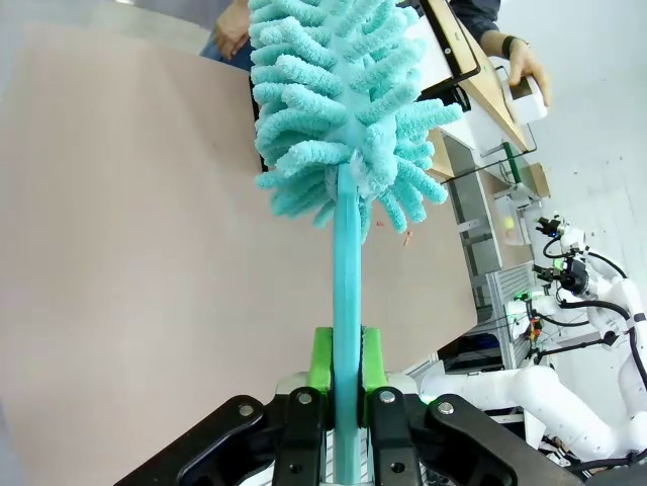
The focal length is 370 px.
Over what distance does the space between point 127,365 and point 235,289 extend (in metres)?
0.18

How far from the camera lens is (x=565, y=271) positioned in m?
0.85

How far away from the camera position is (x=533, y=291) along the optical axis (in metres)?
2.54

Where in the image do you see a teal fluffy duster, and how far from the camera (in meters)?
(339,101), 0.126 meters

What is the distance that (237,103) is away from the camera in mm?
567

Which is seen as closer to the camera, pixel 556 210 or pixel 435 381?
pixel 435 381

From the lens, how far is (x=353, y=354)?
118 mm

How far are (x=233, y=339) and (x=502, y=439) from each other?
1.381 ft

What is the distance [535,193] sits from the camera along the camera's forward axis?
236.3 cm

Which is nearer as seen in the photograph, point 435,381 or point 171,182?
point 171,182

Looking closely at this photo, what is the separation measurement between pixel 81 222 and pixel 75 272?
0.06 m

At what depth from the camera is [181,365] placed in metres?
0.40

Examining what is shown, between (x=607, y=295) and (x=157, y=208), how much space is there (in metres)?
1.13

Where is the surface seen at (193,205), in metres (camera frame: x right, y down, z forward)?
(-0.172, -0.058, 0.465)

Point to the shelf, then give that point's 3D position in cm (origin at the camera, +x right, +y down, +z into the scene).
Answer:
(475, 72), at (16.9, -19.5, 35.2)

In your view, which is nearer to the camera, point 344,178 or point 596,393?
point 344,178

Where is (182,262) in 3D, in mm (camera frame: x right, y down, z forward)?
(-176, 18, 435)

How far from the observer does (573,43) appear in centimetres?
203.2

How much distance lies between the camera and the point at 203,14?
1.66m
